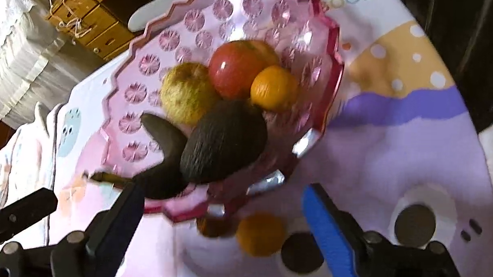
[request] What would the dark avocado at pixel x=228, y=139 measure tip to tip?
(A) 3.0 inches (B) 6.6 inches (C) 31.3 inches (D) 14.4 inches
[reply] (A) 3.0 inches
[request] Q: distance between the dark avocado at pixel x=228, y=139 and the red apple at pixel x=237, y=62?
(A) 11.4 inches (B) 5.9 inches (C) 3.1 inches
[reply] (C) 3.1 inches
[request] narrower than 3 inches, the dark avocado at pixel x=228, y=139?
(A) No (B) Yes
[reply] (B) Yes
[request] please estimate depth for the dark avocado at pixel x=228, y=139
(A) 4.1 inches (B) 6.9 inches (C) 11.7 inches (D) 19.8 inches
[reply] (B) 6.9 inches
